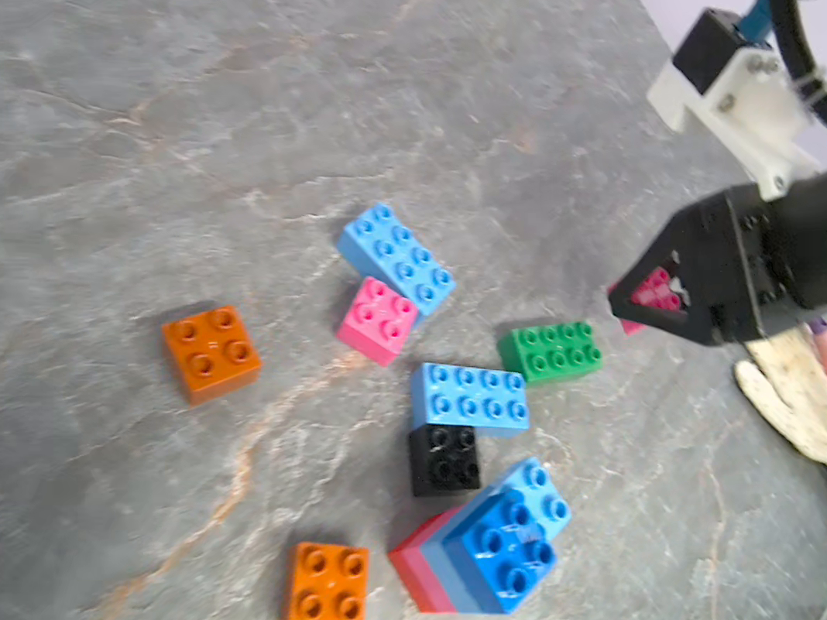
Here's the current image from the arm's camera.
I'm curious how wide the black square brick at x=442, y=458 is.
roughly 3.6 cm
